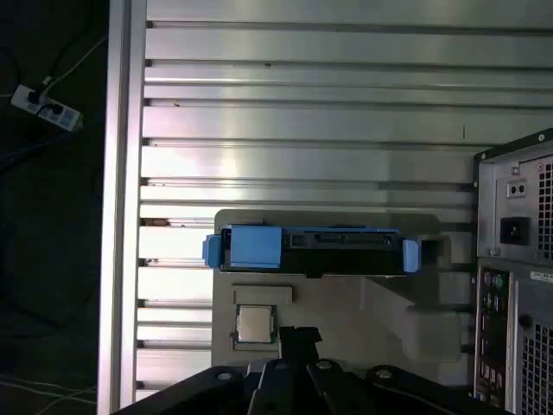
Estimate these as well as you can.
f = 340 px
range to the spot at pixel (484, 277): 31.9 centimeters.
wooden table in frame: NO.
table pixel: (302, 111)
